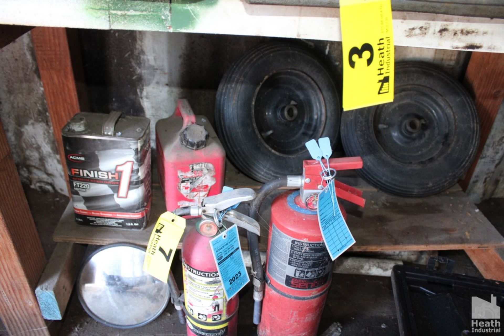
What is the longest dimension of the blue inspection tag at (x=333, y=223) in m? Return JSON.

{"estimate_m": 0.12}

What is the distance between the camera and the extinguisher hose at (x=256, y=238) in m? Return JSON.

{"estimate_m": 1.22}

What's the minimum gripper opening that fits around the red plastic gas can at (x=188, y=158) in m? Return JSON.

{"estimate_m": 0.14}

Quick check: width of the extinguisher handle lever at (x=226, y=200) in m? Return JSON.

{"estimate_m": 0.03}

